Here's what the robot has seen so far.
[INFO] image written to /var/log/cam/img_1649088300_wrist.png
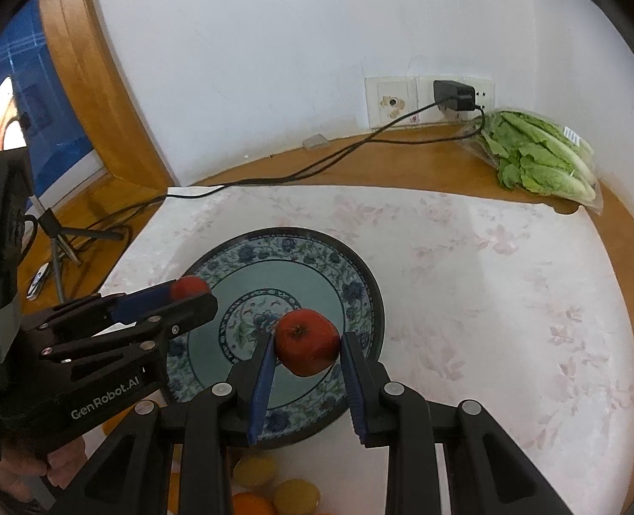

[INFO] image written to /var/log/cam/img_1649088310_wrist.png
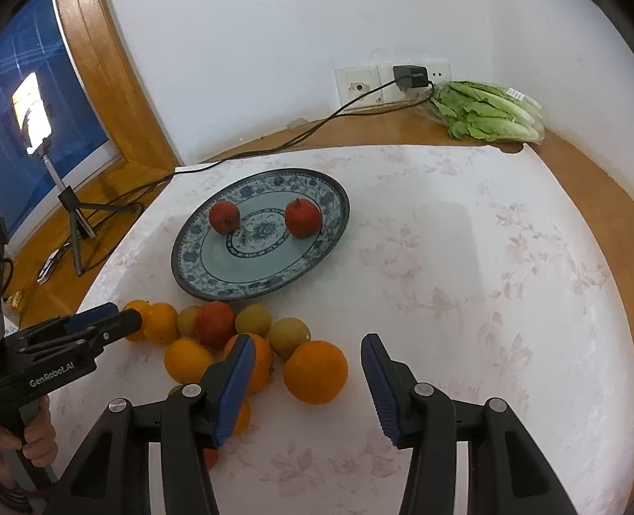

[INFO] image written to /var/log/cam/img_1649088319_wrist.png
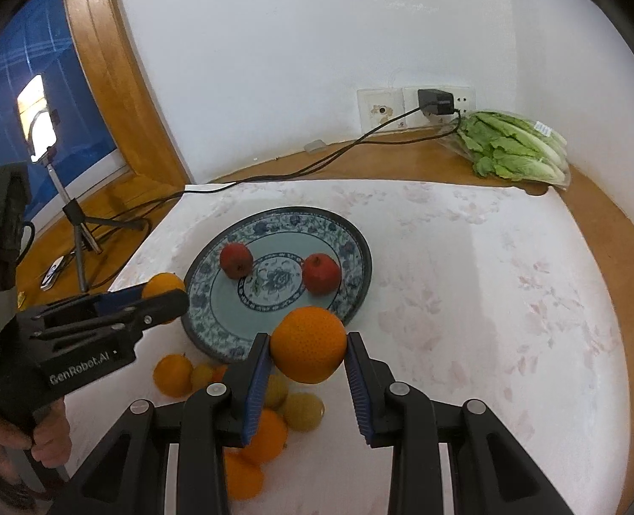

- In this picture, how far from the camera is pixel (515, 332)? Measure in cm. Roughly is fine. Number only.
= 15
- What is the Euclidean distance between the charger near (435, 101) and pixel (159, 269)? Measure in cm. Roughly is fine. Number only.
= 48
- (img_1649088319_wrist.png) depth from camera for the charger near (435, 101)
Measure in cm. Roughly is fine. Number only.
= 34
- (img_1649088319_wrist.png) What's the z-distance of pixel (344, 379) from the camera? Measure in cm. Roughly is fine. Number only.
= 16
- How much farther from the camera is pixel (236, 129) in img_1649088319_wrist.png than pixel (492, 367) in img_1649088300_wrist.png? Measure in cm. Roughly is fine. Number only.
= 26
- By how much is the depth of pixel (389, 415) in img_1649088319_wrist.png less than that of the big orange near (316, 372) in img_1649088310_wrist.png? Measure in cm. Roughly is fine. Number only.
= 6
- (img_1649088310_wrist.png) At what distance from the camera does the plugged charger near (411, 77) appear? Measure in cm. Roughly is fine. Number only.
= 36
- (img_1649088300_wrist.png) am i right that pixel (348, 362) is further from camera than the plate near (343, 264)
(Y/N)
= N.
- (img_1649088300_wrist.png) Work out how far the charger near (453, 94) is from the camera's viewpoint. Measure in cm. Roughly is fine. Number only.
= 29
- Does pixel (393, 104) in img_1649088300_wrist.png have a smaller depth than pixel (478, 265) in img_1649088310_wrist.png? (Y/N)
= N.
